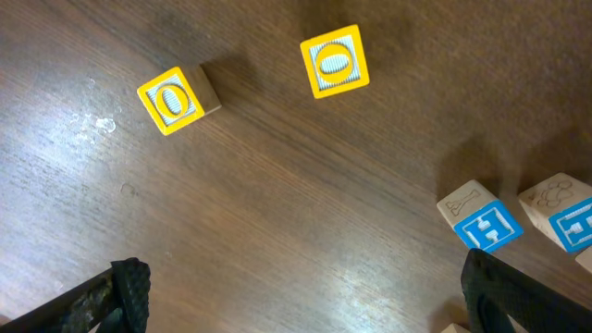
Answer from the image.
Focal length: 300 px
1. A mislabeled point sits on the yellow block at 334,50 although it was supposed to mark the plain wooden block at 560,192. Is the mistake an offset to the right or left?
Left
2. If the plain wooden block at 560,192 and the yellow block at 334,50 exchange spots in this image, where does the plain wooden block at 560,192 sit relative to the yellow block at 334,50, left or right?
Left
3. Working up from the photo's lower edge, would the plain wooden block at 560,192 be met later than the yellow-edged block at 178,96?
No
